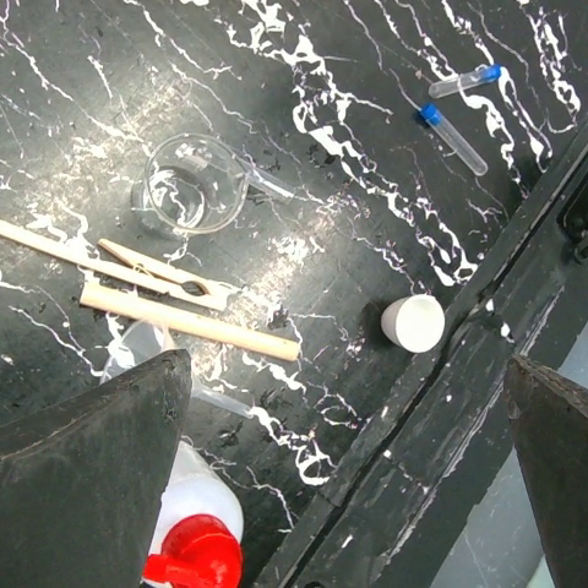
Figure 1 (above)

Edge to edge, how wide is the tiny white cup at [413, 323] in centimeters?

Around 5.0 centimetres.

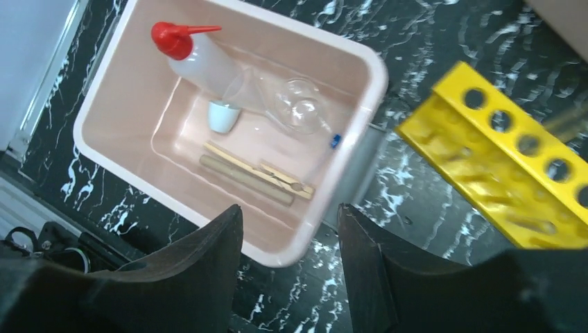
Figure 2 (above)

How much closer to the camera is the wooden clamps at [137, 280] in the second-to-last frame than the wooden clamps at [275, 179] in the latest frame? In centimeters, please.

7.5 centimetres.

